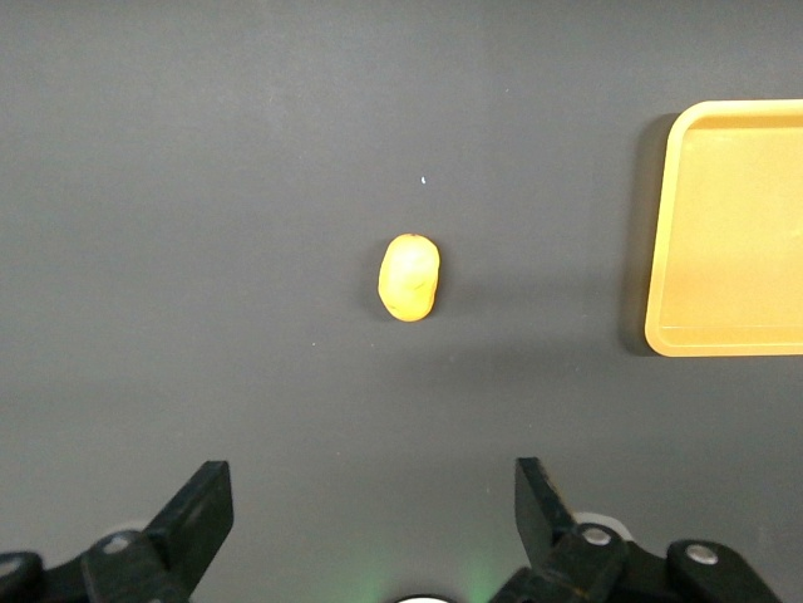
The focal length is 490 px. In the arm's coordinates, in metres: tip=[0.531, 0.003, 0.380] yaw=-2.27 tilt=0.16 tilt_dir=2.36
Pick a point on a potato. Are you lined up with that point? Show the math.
Potato: at (408, 273)
Where the gripper would land: (398, 288)
Gap right in the picture ≈ 0.009 m
Gap up in the picture ≈ 0.016 m
Picture right, in the arm's axes = (cos(yaw), sin(yaw)) = (cos(-2.27), sin(-2.27)) = (-0.644, -0.765)
Picture up, in the arm's axes = (-sin(yaw), cos(yaw)) = (0.765, -0.644)
Move = gap right × picture right + gap up × picture up = 0.009 × (-0.644, -0.765) + 0.016 × (0.765, -0.644) = (0.006, -0.017) m
Goal = tip + move = (0.531, 0.003) + (0.006, -0.017) = (0.537, -0.014) m
Length of the move = √(0.006² + (-0.017)²) = 0.018 m
Lined up (within 0.02 m)? 0.018 < 0.02, so yes
